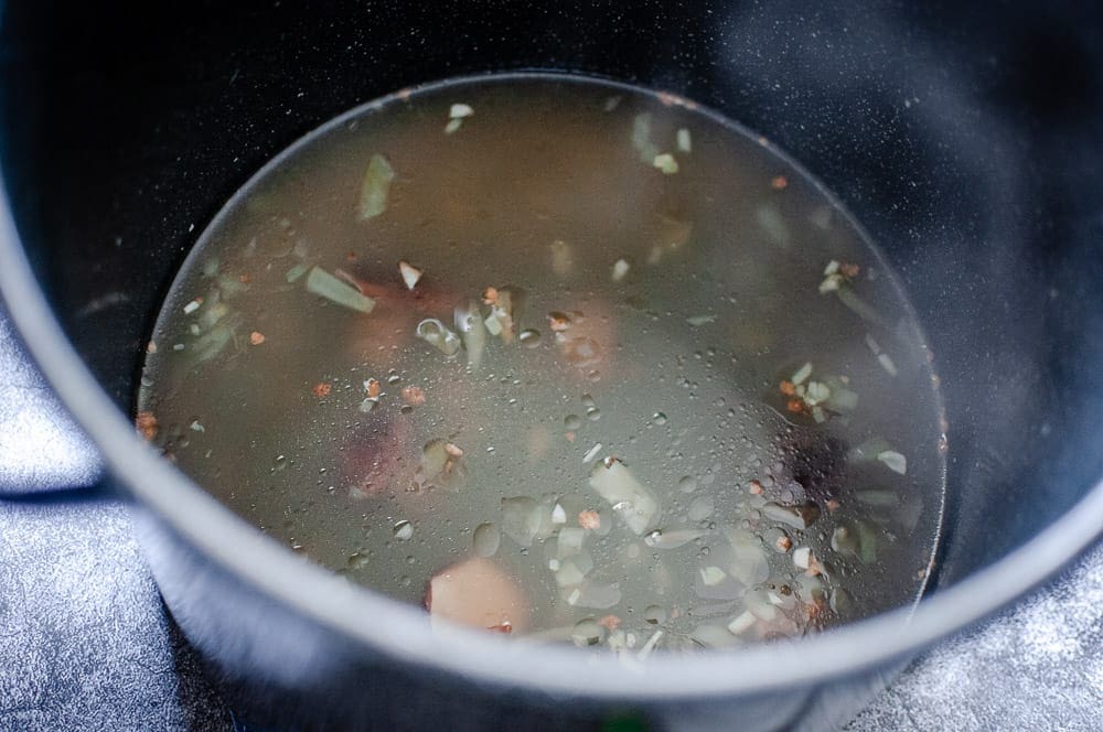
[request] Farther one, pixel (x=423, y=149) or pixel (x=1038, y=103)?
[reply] That would be pixel (x=423, y=149).
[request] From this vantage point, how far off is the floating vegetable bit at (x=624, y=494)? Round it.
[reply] It's roughly 43cm from the lens.
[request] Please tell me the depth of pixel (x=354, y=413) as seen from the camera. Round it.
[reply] Estimated at 44cm.
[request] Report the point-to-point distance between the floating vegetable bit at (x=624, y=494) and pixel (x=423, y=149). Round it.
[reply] It comes to 13cm.
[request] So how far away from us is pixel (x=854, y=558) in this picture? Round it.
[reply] Close to 43cm.
